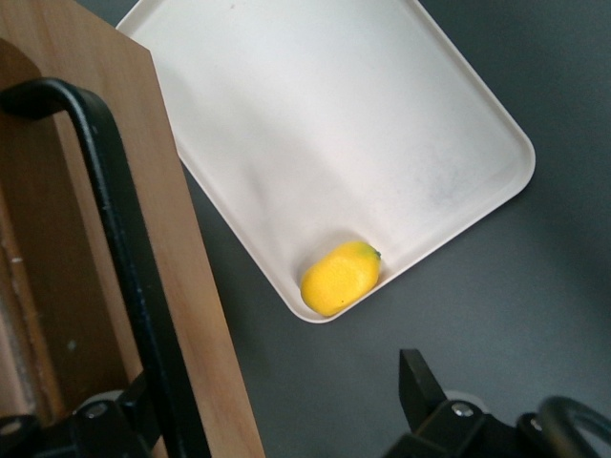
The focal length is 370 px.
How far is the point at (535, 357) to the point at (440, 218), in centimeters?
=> 15.5 cm.
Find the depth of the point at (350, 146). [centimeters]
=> 35.1 cm.
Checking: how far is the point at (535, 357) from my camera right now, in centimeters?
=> 33.5 cm.
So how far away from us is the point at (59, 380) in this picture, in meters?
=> 0.115 m.
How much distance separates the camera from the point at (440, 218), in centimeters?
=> 33.9 cm.
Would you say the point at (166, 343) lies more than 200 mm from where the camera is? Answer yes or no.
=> No.
